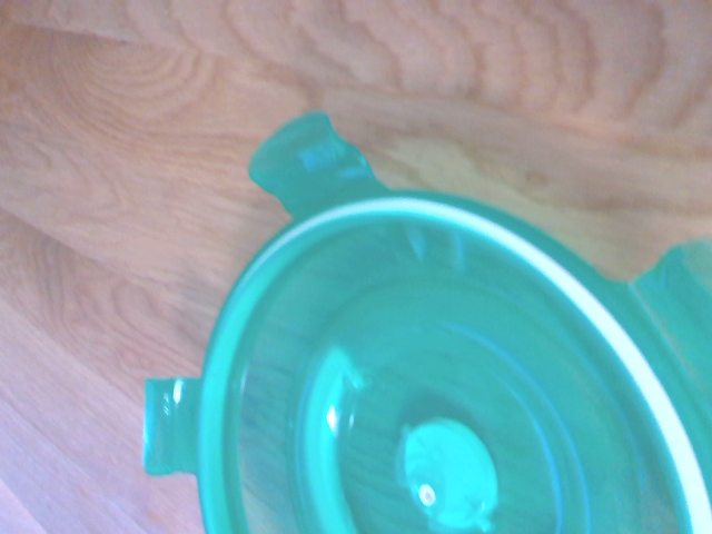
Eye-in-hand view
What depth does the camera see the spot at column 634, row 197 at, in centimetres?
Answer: Around 15.5 centimetres.
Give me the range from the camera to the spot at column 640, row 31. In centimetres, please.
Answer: Around 15.3 centimetres.
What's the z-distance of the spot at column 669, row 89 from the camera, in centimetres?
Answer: Around 15.0 centimetres.
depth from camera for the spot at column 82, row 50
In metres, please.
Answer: Around 0.308 metres.
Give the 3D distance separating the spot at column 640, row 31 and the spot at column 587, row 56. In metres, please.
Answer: Around 0.012 metres.
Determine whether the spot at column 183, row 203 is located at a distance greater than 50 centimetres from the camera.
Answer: No.
